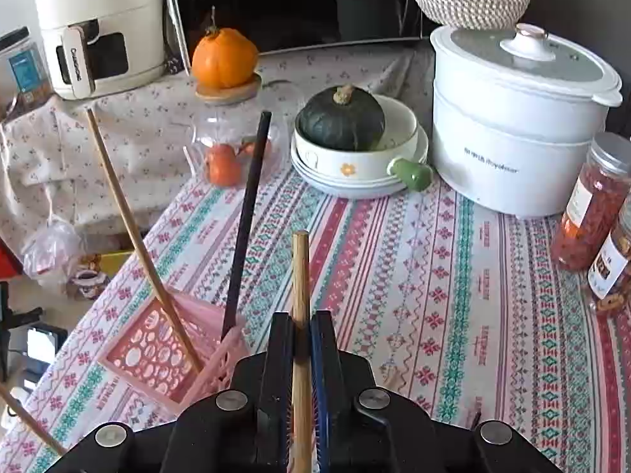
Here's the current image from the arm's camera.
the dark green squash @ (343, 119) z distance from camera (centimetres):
43
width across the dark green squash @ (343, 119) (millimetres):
98
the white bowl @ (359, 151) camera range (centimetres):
41
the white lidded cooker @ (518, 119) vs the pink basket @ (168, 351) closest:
pink basket
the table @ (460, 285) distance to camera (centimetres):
36
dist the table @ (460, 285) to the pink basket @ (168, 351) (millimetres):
275
